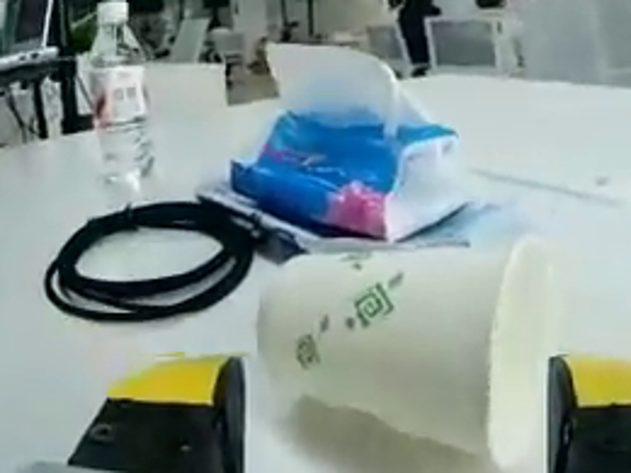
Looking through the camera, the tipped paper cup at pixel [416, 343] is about 12.9 centimeters away.
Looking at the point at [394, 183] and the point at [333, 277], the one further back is the point at [394, 183].
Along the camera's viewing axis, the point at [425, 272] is 13.8 centimeters out.
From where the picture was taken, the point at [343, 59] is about 29.6 centimeters away.
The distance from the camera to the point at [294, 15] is 513.6 centimeters.
